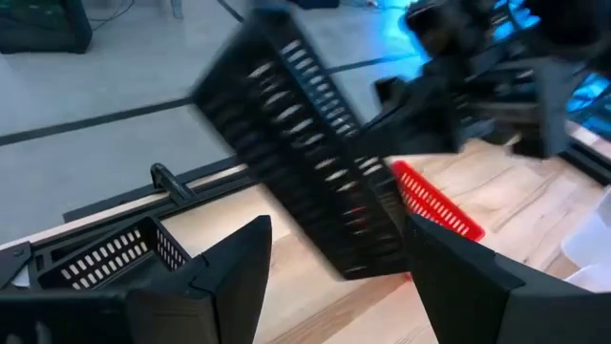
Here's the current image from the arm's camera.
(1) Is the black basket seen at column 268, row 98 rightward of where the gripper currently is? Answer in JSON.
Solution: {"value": false}
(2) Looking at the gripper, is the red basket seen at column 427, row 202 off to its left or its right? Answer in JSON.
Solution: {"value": "right"}
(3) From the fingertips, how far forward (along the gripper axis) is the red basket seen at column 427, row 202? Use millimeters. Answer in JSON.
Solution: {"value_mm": 309}
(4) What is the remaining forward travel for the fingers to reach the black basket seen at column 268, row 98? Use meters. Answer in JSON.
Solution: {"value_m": 0.050}
